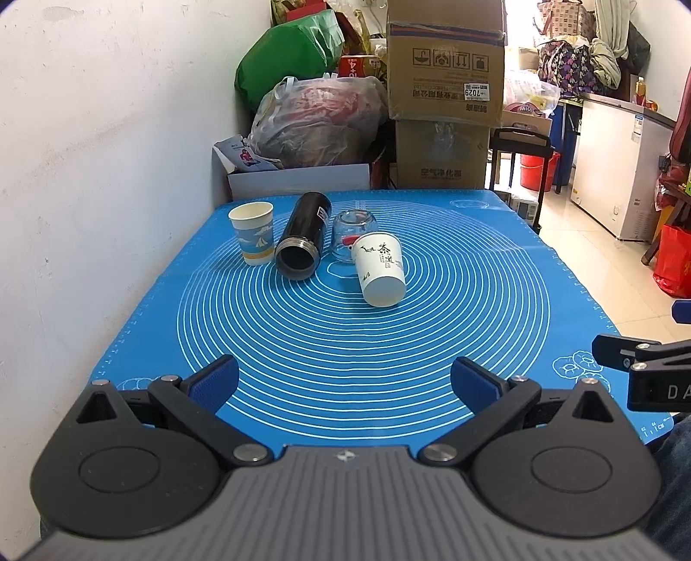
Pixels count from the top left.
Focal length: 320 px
Planning a pinch grasp on the black flask: how wide is it?
[1] 62 mm
[2] 13 mm
[3] 29 mm
Answer:
1
For the blue-and-white paper cup and the blue mat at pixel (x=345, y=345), whose distance to the camera is larger?
[1] the blue-and-white paper cup
[2] the blue mat
Answer:
1
Planning a pinch grasp: is the blue-and-white paper cup narrower than the 76 mm finger gap?
[1] Yes
[2] No
Answer:
1
